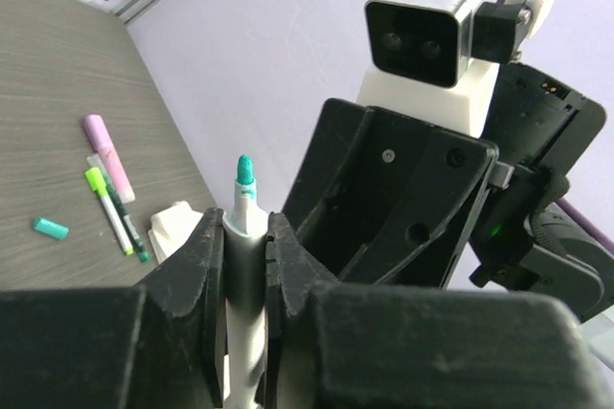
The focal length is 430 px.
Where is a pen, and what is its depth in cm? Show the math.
Pixel: (96, 180)
Endpoints: (90, 168), (132, 253)
Apparent size = √((132 - 90)² + (253 - 168)²) = 95 px
Physical size ≈ 10.7 cm
Depth = focal length · physical size / apparent size = 430 · 10.7 / 95 = 48.4 cm
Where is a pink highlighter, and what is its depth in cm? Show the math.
Pixel: (96, 129)
Endpoints: (90, 114), (127, 203)
Apparent size = √((127 - 90)² + (203 - 114)²) = 96 px
Physical size ≈ 11.8 cm
Depth = focal length · physical size / apparent size = 430 · 11.8 / 96 = 52.9 cm
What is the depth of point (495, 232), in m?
0.248
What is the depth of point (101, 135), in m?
0.525
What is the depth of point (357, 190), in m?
0.188
